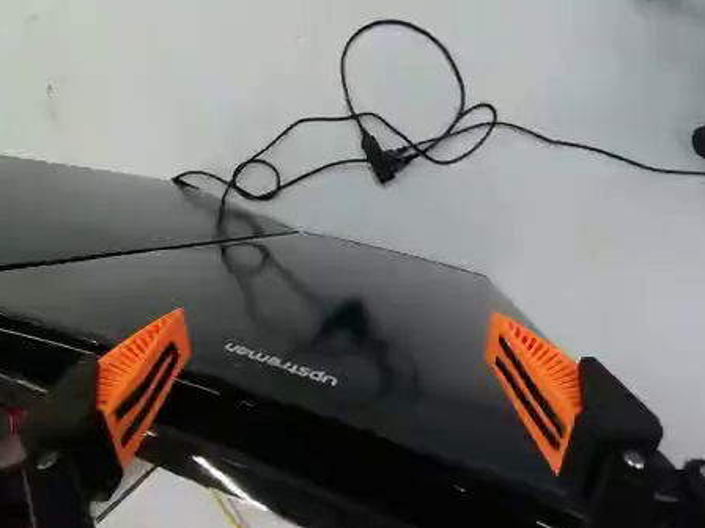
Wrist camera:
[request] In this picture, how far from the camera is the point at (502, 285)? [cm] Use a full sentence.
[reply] In camera coordinates, the point at (502, 285) has a depth of 92.7 cm.
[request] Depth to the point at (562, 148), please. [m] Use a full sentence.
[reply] From the viewpoint of this photo, the point at (562, 148) is 0.868 m away.
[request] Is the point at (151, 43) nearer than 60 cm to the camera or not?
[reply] No
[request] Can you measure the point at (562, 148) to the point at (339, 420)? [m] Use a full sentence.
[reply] Between the point at (562, 148) and the point at (339, 420), the distance is 0.907 m.
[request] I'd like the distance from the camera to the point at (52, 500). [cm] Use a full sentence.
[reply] Looking through the camera, the point at (52, 500) is about 9.4 cm away.
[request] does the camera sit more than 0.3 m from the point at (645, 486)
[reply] No
